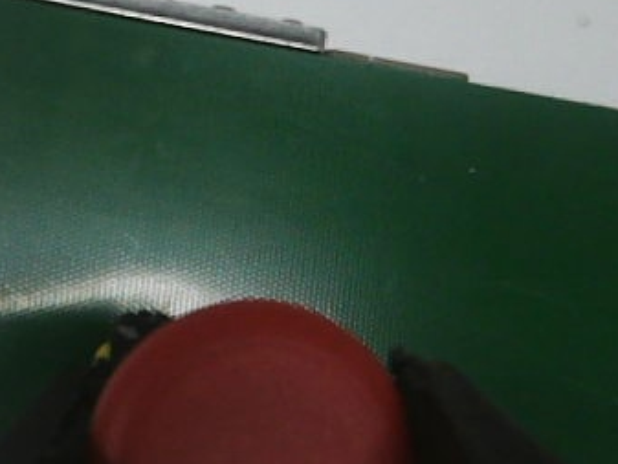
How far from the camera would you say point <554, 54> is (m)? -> Point <554, 54> sits about 0.287m away.
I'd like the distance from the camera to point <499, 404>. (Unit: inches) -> That's 7.6in.
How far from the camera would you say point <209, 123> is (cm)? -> 18.6cm or so.
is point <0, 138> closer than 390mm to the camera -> Yep
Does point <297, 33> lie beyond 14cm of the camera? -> Yep
